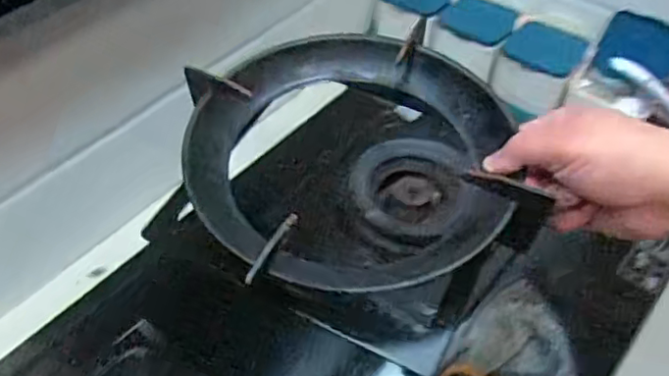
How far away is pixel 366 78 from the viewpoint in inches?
20.44

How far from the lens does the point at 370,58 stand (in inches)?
20.39

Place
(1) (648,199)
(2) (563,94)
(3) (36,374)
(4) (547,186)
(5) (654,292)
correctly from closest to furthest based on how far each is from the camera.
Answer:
(1) (648,199), (4) (547,186), (3) (36,374), (5) (654,292), (2) (563,94)

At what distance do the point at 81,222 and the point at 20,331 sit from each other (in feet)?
0.618

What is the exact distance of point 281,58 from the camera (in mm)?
514

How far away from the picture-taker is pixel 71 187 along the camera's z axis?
78.6 centimetres

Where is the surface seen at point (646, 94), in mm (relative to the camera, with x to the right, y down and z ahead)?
(371, -111, 757)

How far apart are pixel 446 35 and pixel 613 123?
17.13 inches

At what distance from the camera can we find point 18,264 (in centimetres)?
78.0

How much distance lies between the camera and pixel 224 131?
1.518ft

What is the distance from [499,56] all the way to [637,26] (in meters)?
0.157

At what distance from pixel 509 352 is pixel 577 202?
22.0cm

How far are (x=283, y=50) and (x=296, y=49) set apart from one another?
0.038ft

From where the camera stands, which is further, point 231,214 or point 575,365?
point 575,365

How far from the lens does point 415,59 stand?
1.644ft

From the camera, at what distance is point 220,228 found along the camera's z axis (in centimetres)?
40.3

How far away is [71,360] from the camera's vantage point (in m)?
0.573

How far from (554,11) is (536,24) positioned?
0.089ft

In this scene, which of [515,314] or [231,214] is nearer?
[231,214]

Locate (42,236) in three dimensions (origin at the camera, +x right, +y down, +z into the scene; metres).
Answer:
(-0.383, 0.063, 0.789)

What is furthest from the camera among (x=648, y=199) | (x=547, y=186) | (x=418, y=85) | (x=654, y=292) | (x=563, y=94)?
(x=563, y=94)

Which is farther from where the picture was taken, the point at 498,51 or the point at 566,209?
the point at 498,51

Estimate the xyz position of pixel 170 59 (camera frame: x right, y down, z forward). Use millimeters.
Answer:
(-219, -172, 810)
